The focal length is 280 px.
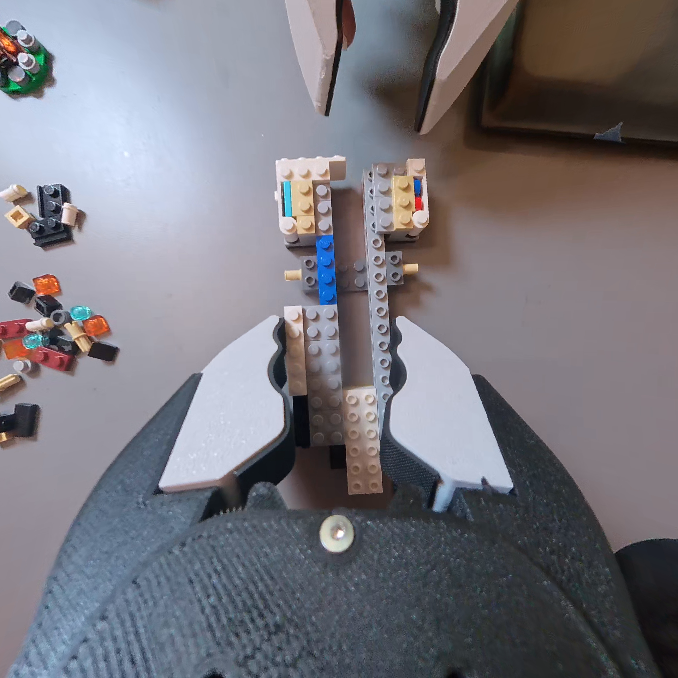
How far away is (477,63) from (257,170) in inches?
4.09

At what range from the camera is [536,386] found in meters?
0.15

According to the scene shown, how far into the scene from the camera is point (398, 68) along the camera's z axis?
151 millimetres

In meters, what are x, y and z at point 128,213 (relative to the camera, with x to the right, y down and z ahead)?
(-0.108, -0.065, 0.146)

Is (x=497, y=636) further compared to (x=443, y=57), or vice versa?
(x=443, y=57)

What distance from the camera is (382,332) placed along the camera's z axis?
0.13m

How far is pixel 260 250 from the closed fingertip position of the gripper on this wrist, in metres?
0.06

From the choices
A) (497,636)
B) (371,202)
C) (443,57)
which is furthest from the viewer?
(371,202)

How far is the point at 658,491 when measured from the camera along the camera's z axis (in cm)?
14.7

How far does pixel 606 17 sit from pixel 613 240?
0.11 metres

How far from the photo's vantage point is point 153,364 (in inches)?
5.69

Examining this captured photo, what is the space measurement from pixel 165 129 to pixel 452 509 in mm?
204

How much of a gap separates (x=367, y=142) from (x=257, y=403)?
14.5 centimetres

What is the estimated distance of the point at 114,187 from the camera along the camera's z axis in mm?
146

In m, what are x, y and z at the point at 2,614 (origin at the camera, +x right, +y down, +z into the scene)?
(-0.164, 0.135, 0.139)

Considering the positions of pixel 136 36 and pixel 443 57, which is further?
pixel 136 36

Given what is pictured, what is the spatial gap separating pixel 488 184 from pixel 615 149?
0.07 m

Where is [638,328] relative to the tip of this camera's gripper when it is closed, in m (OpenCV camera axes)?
(0.158, 0.003, 0.005)

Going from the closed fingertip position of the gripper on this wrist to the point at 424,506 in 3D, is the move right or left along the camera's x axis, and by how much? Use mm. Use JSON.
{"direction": "right", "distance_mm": 18}

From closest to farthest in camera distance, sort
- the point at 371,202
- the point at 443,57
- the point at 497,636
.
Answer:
1. the point at 497,636
2. the point at 443,57
3. the point at 371,202

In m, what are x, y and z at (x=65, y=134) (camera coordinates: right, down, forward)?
(-0.140, -0.105, 0.146)

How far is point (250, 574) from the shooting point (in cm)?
4.5

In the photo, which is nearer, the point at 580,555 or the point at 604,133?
the point at 580,555

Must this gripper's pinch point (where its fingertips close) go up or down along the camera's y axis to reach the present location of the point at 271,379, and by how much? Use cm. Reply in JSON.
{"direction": "down", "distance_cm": 2.2}

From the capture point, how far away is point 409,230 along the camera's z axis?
0.434ft

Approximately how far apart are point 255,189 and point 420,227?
0.286 feet

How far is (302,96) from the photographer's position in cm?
14.9
